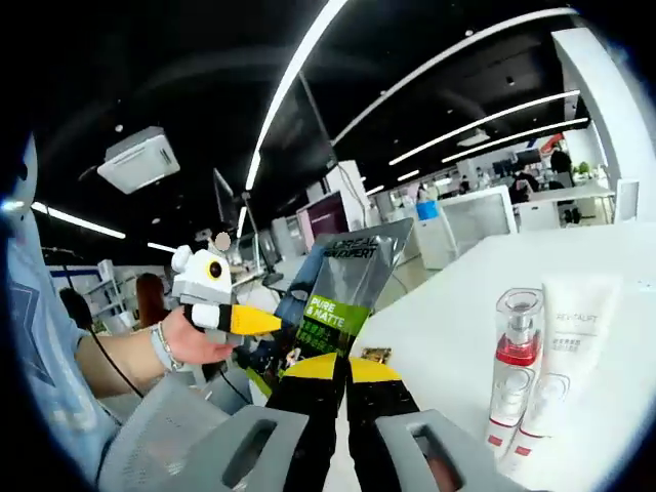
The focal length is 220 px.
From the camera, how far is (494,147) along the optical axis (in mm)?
3516

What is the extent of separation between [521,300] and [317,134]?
0.611 metres

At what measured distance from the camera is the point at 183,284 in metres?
0.203

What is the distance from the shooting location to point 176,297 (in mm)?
207

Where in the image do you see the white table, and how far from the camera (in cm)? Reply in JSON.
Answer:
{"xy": [451, 328], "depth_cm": 37.6}

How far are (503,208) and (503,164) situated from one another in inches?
159.94

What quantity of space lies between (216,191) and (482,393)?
143.5 cm

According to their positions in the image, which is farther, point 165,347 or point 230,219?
point 230,219

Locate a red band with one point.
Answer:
(517, 352)

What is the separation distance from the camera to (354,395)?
0.071 meters

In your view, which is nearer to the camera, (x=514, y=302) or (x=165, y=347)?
(x=514, y=302)

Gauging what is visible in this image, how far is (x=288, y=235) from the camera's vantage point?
4759 millimetres

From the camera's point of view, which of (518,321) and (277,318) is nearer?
(518,321)

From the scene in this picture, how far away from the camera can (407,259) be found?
11.911ft

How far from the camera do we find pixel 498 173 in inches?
141.90

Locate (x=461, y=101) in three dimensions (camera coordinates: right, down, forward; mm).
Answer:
(2194, -2841, 2758)

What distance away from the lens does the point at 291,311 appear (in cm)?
17.8

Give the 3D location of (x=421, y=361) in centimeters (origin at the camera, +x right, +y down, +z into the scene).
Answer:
(13.5, 17.7, 32.0)

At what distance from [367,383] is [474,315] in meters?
0.413

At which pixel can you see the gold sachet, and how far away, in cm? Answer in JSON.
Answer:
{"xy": [375, 355], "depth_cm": 38.4}

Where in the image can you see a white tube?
(570,343)
